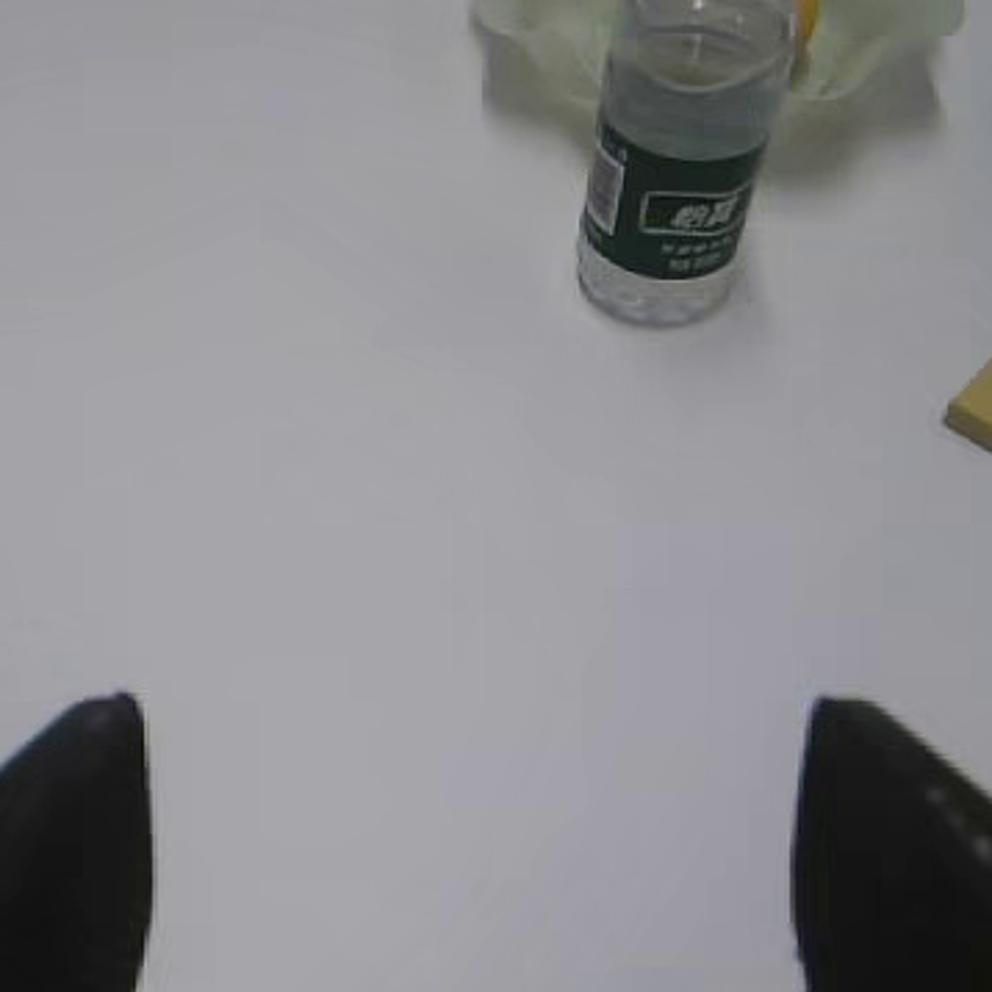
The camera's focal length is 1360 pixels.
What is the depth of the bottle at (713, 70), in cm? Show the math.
Physical size ≈ 5.6 cm
Endpoints: (613, 47), (786, 87)
Apparent size = √((786 − 613)² + (87 − 47)²) = 178 px
Depth = focal length × physical size ÷ apparent size = 1360 × 5.6 ÷ 178 = 42.8 cm
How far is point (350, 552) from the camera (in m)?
0.426
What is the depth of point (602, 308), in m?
0.503
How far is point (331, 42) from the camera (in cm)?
61.4
